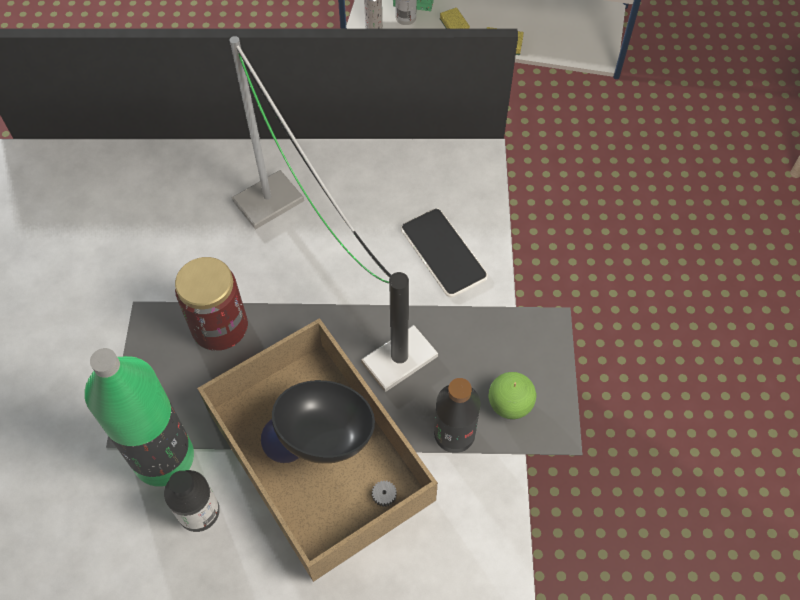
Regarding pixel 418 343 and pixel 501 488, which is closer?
pixel 501 488

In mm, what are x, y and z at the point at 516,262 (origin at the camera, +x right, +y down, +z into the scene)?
(305, -98, 2484)

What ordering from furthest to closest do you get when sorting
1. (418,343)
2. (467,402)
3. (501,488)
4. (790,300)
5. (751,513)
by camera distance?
(790,300)
(751,513)
(418,343)
(501,488)
(467,402)

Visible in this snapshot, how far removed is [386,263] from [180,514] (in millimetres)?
514

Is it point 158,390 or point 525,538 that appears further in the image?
point 525,538

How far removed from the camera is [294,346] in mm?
1387

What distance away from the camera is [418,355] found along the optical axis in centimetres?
141.5

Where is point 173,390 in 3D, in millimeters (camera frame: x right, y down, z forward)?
(-336, 134, 1405)

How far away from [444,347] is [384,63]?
50.0cm

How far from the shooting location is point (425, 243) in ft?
5.005

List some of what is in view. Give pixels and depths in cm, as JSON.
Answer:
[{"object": "phone", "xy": [444, 252], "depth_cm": 151.7}]

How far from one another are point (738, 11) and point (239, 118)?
6.256ft

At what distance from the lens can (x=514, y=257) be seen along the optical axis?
2492mm

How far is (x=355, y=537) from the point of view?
1.221 m

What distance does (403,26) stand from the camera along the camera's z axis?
9.496 ft

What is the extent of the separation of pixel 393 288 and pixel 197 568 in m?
0.463

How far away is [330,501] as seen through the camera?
131.6 centimetres

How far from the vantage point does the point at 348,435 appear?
4.291ft
